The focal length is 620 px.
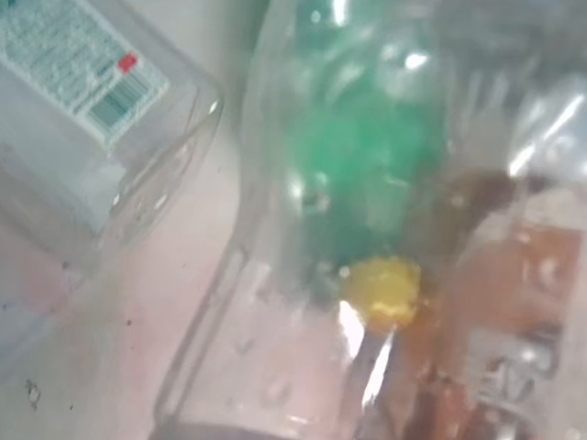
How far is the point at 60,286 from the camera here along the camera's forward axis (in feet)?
0.677

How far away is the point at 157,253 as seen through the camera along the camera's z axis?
222 mm

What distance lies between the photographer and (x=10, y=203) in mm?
197

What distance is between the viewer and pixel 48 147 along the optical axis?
16.6 centimetres

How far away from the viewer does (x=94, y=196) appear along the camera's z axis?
0.550 ft

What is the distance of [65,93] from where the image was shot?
166 millimetres

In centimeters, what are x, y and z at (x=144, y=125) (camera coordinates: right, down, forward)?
(-4.0, -2.2, 17.2)

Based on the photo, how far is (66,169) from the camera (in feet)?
0.547

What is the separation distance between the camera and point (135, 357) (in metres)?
0.206

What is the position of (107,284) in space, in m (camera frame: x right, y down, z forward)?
(-0.064, 0.022, 0.212)

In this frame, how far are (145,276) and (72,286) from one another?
0.024 m

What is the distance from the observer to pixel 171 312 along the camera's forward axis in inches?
8.49

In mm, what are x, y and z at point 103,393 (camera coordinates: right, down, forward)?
(-63, 54, 197)
